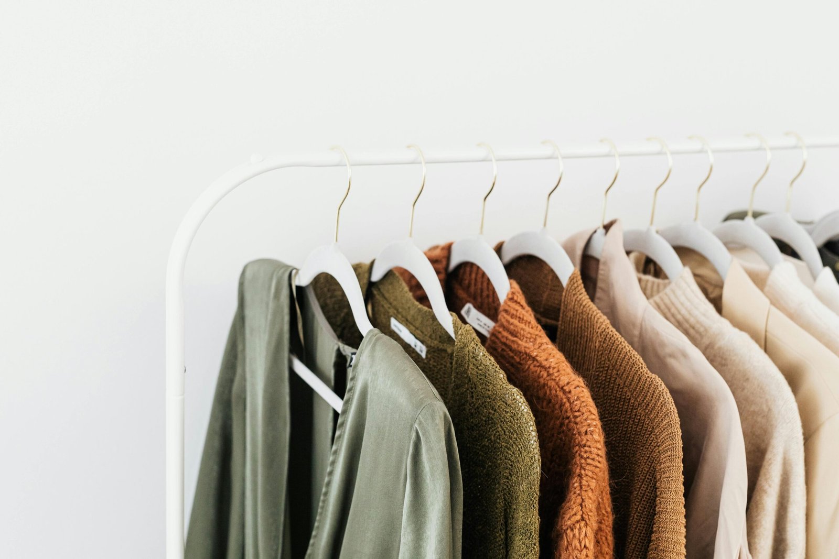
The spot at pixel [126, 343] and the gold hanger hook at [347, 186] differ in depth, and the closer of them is the gold hanger hook at [347, 186].
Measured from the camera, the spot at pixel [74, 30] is 1.22 m away.
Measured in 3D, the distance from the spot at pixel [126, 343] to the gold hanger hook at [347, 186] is 0.40 m.
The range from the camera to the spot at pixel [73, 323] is 1.30 m.
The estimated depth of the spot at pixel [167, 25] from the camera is 1.26 m.
